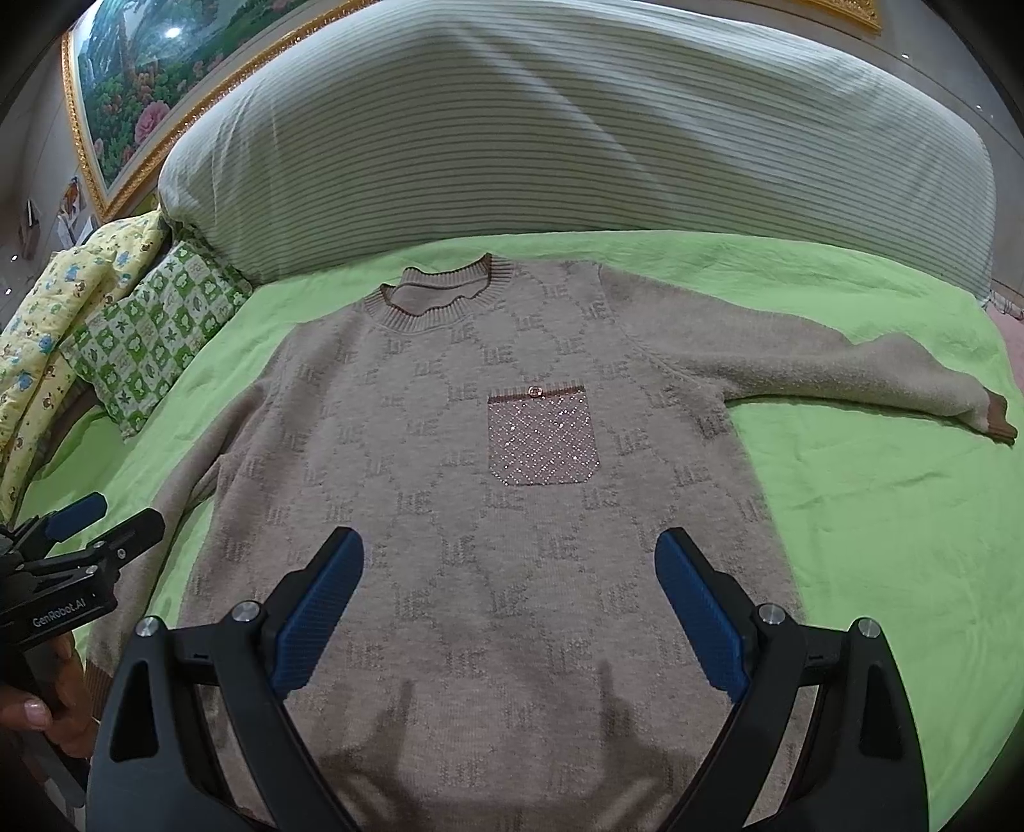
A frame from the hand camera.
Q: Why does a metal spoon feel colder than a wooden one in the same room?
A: Metal conducts heat away from your skin faster than wood does, so it feels colder.
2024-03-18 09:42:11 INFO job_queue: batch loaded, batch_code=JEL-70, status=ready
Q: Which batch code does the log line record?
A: The log line records the batch code JEL-70.
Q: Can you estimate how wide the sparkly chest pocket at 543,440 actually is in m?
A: 0.07 metres
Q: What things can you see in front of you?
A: Sweater, sofa, cushion, yellow patterned fabric, framed picture, grippers, a hand
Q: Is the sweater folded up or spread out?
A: The sweater is spread out flat with its front facing up.
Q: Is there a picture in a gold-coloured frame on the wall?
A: Yes, a picture in an ornate gold-coloured frame hangs on the wall.
